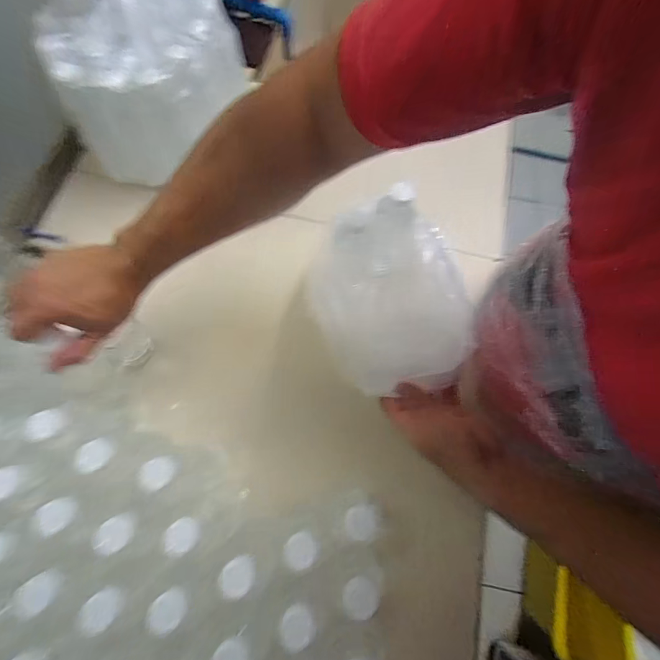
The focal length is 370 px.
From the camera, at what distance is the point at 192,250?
1.190 feet

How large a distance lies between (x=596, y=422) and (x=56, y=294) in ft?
1.52

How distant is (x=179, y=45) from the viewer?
49.3cm

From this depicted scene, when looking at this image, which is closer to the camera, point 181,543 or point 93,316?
point 181,543

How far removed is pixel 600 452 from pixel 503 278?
17.3cm

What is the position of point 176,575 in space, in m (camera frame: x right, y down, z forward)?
(-0.150, 0.240, 0.359)

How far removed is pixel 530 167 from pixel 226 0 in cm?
73.5

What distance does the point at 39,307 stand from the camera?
0.32 m

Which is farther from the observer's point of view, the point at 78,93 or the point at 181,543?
the point at 78,93

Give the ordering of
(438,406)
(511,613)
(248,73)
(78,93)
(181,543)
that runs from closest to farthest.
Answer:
(181,543), (438,406), (78,93), (248,73), (511,613)

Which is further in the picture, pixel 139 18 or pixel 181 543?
pixel 139 18

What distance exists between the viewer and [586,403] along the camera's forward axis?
0.28 meters

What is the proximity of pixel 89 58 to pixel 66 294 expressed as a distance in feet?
1.25

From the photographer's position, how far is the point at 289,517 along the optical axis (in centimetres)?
46.5

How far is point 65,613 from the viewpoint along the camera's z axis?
0.31 meters

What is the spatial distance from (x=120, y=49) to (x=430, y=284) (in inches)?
20.75

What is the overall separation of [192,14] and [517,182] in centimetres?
53.3

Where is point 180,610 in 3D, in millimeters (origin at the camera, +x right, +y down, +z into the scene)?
(-123, 231, 303)

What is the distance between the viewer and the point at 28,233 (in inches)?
21.45

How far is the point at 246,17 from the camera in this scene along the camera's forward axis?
2.603ft

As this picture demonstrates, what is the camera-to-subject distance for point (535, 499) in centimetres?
35.0

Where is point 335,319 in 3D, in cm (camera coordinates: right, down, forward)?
(0.7, -1.4, 48.2)

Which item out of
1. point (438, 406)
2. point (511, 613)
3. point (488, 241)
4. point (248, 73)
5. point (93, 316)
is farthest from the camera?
point (511, 613)
